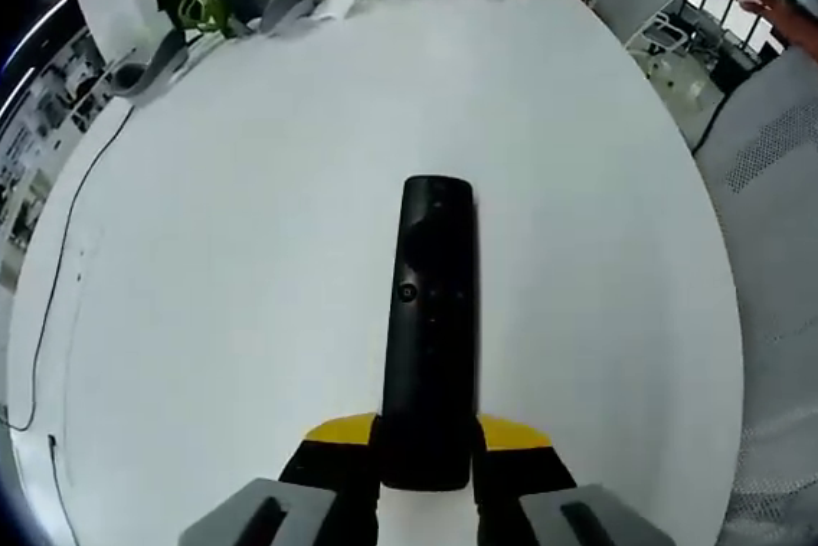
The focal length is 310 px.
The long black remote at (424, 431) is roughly 3.5 centimetres across.
